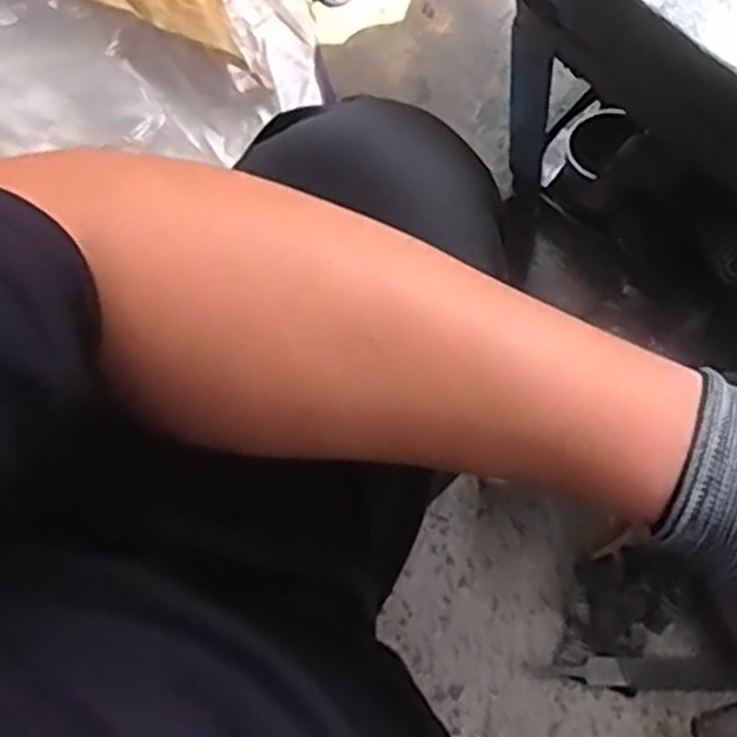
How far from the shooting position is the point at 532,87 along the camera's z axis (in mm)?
638

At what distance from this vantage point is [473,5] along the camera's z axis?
36.49 inches

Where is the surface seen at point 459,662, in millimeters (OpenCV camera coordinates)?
(89, 263, 826)

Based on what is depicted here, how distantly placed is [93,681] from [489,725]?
601mm

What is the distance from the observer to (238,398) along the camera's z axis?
0.321m

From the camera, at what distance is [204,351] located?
31.3cm

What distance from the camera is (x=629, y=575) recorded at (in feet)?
2.616

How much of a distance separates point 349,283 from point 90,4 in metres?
0.603

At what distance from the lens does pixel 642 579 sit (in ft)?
2.585

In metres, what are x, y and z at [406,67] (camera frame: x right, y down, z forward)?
(0.042, -0.333, 0.921)

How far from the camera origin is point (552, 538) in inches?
32.38

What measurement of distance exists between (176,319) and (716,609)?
2.063 ft

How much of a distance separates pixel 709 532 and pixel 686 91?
0.518 m

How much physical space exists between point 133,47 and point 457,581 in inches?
23.52

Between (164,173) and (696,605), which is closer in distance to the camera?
(164,173)

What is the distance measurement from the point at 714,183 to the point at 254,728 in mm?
619

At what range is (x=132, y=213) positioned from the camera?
30.6 centimetres

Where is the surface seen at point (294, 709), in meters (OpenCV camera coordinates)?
(-0.024, 0.124, 0.352)

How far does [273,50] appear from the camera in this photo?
88.7 cm
